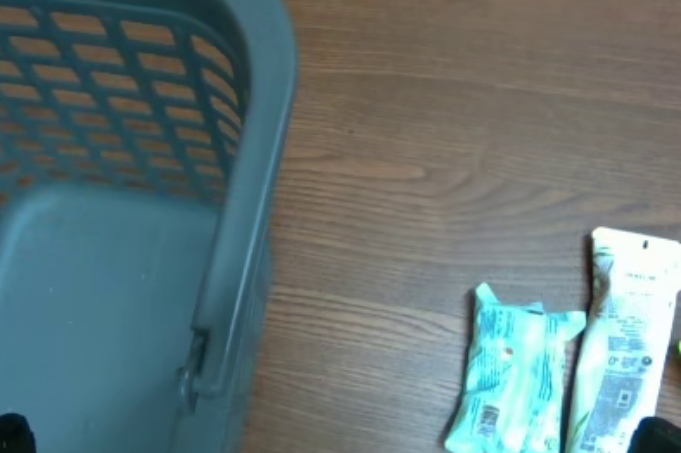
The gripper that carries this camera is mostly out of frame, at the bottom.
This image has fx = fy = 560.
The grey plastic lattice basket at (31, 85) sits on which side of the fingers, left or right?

With respect to the fingers, the grey plastic lattice basket at (31, 85) is located on the left.

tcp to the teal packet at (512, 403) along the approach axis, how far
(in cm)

The fingertips would draw level with the teal packet at (512, 403) after a forward move of 24.1 cm.

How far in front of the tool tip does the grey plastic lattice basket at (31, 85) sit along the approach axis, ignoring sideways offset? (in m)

For the fingertips to be even with the grey plastic lattice basket at (31, 85), the arm must advance 0.259 m.

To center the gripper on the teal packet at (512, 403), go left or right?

To line up with the teal packet at (512, 403), the gripper must shift right.

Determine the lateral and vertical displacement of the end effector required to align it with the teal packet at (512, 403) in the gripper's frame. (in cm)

To center the teal packet at (512, 403) on the tool axis, the gripper moves 13.5 cm right and 20.4 cm down.

